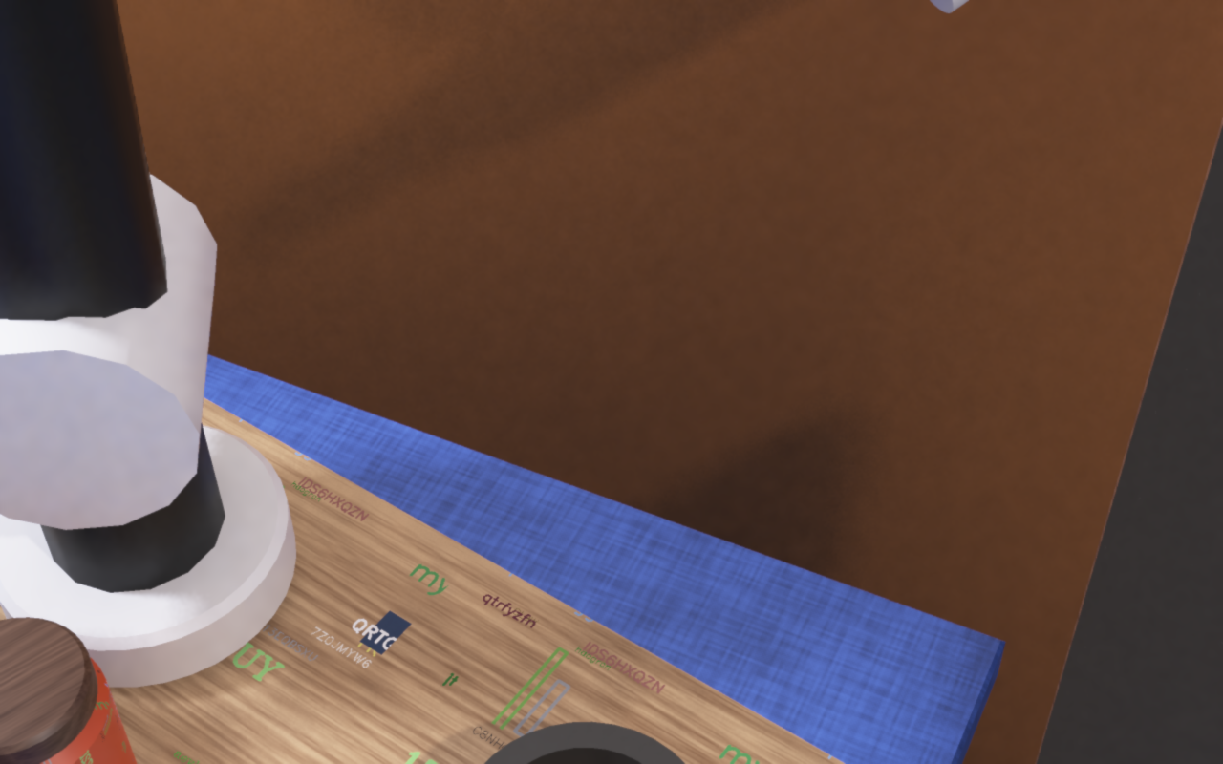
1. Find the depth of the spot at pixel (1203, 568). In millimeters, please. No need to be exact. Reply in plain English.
About 1661 millimetres from the camera.
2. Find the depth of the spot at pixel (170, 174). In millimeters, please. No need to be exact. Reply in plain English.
About 1354 millimetres from the camera.
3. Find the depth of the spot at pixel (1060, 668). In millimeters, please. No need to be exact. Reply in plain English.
About 1276 millimetres from the camera.
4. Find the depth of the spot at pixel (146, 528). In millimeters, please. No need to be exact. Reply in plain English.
About 756 millimetres from the camera.
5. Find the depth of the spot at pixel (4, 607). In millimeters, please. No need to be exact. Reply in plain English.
About 782 millimetres from the camera.
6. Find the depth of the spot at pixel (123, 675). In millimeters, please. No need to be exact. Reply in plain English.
About 777 millimetres from the camera.
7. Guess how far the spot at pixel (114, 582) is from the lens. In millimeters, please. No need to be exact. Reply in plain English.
Around 775 millimetres.
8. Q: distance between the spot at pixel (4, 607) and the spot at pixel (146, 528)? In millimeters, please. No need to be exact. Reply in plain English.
82 millimetres or so.
